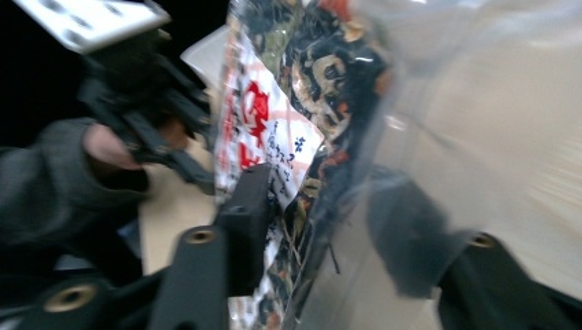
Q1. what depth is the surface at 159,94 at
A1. 23.8 cm

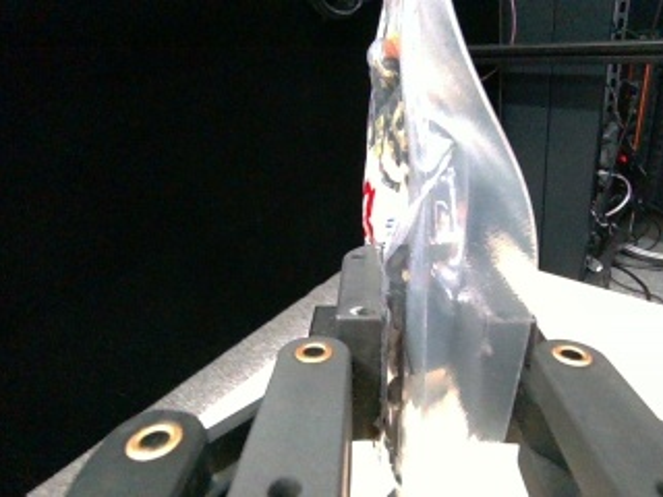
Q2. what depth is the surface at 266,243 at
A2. 103.3 cm

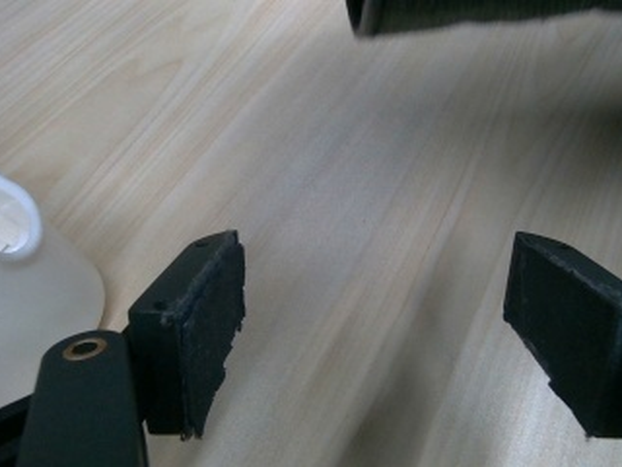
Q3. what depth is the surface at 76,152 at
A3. 19.6 cm

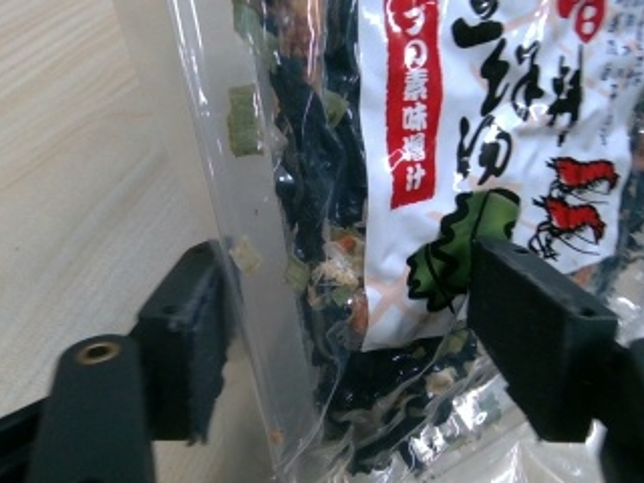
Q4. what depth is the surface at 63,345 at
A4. 13.1 cm

